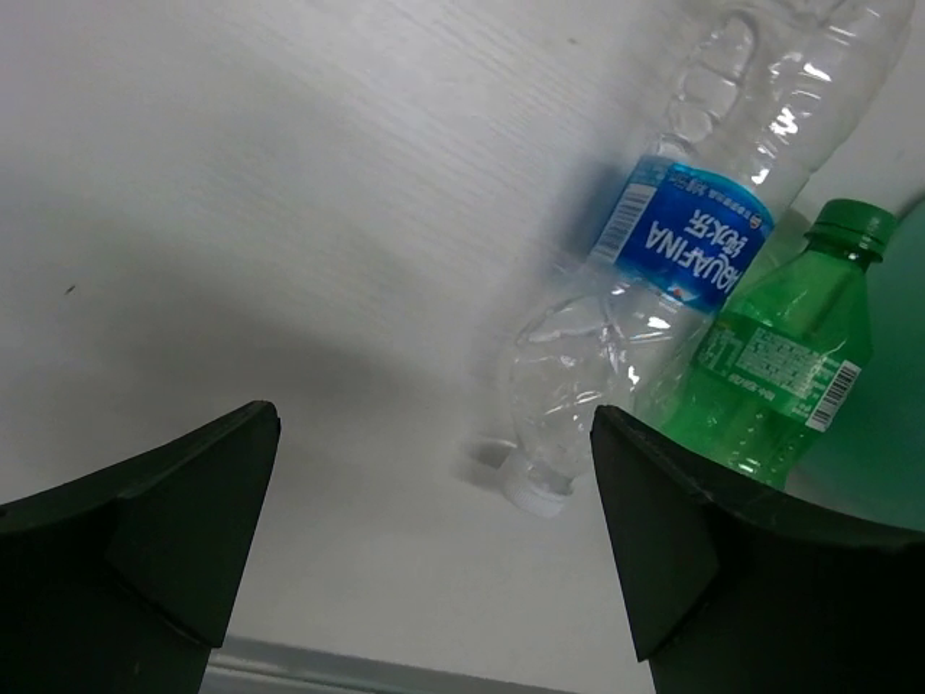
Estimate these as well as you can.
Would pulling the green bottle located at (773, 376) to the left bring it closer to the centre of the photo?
yes

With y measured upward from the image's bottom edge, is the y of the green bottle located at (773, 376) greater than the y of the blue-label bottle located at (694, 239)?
no

